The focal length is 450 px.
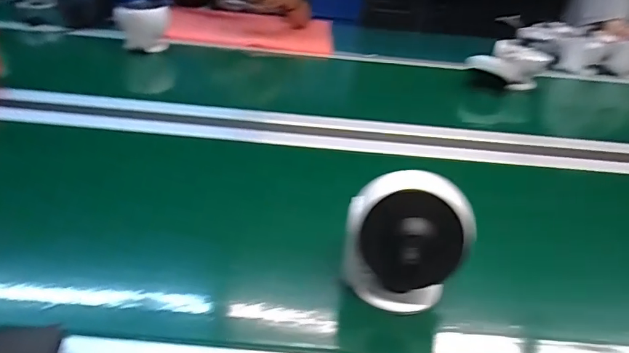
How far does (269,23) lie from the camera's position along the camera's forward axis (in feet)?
4.576

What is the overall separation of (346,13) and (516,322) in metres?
1.493

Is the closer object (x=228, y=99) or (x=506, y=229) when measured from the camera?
(x=228, y=99)

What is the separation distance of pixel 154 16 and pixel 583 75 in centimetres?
116.4

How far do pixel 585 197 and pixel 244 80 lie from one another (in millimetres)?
1028

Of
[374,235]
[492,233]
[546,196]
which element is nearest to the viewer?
[374,235]

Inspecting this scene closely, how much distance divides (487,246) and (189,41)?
3.794 feet

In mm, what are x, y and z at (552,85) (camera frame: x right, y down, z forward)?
(697, -268, 1316)

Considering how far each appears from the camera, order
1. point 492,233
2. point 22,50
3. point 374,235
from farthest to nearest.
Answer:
1. point 492,233
2. point 22,50
3. point 374,235

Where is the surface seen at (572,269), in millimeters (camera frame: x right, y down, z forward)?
(778, 282, 1356)

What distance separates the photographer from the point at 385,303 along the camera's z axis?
0.467 m

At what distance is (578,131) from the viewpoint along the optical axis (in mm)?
1439

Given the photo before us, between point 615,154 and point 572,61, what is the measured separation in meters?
0.295

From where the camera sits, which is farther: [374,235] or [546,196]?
[546,196]

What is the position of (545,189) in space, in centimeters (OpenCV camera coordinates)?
(70.8, 4.1, 137.5)

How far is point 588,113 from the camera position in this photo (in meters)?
1.382

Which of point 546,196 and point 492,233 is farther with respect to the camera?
point 492,233

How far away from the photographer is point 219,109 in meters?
1.171

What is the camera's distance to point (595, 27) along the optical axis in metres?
1.296

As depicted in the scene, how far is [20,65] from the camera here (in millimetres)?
1197

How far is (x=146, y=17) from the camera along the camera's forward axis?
3.451ft

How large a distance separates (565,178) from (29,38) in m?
1.547

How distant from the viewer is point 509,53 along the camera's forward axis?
1.081 m
